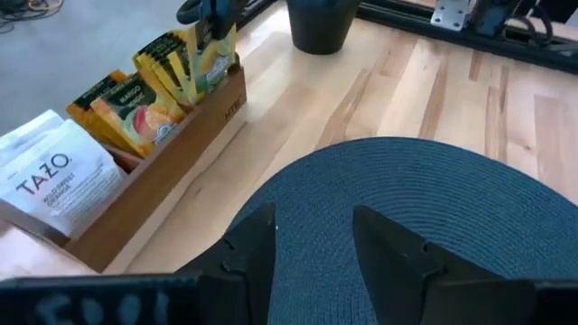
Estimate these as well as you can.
Operator: Lateral shift needed to align the end effector with the wooden tray at pixel (172, 154)?
Robot: left 120mm
Operator: Project the fingertip-to-wooden tray at pixel (172, 154) vector onto the approach axis: how long is it?
Robot: 158mm
